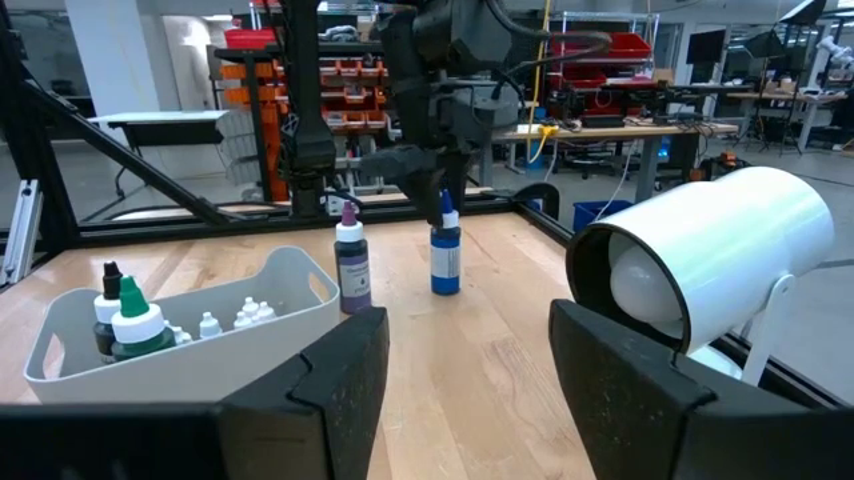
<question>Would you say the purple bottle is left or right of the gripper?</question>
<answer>Left</answer>
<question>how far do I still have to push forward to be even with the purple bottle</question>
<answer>Approx. 31.3 cm</answer>
